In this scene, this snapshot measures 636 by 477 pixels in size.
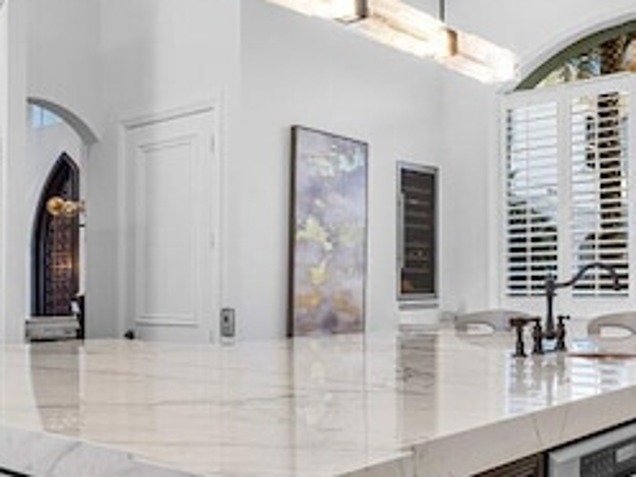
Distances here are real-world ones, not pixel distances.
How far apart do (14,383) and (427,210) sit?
4900mm

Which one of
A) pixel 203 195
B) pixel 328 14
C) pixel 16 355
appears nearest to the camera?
pixel 16 355

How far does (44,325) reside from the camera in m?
4.63

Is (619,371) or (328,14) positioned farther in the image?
(328,14)

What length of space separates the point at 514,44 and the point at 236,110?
2458 mm

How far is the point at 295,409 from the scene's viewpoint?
1.40m

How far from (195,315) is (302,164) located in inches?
45.6

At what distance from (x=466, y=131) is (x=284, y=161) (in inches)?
76.4

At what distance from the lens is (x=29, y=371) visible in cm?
200

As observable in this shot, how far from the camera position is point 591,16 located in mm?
5898

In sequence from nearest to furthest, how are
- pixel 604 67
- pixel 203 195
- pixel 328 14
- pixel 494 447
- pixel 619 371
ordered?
1. pixel 494 447
2. pixel 619 371
3. pixel 328 14
4. pixel 203 195
5. pixel 604 67

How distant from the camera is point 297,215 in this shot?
5200 millimetres

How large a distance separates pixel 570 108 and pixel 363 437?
17.6ft

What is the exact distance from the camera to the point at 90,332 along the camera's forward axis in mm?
5407

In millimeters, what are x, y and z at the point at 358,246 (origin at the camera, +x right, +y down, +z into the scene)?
(269, 69, 5649)

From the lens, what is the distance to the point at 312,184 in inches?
209

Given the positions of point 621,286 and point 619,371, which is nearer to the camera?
point 619,371

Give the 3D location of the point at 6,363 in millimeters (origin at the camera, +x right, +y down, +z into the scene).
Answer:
(-841, 340, 2176)

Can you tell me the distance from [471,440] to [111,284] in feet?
15.1

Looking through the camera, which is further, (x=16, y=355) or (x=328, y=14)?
(x=328, y=14)

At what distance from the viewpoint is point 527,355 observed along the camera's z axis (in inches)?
95.8

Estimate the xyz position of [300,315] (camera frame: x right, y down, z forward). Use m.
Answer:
(-0.12, 0.49, 5.16)

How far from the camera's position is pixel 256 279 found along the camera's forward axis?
195 inches
